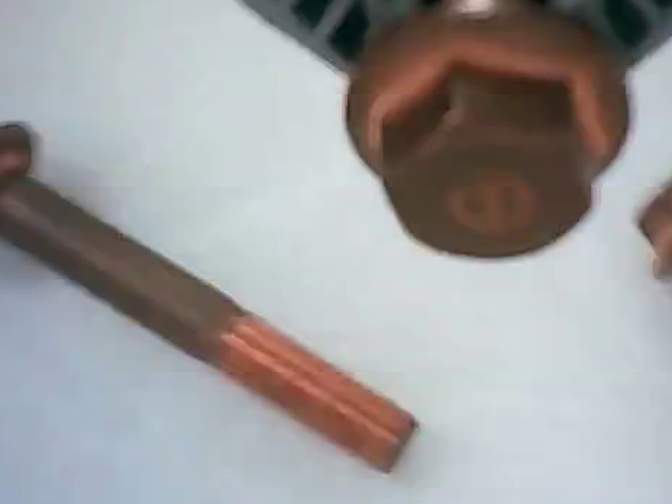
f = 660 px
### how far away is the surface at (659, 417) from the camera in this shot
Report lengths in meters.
0.234 meters.

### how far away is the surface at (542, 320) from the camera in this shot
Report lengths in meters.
0.230 meters.

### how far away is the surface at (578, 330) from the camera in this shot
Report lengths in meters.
0.231 meters.

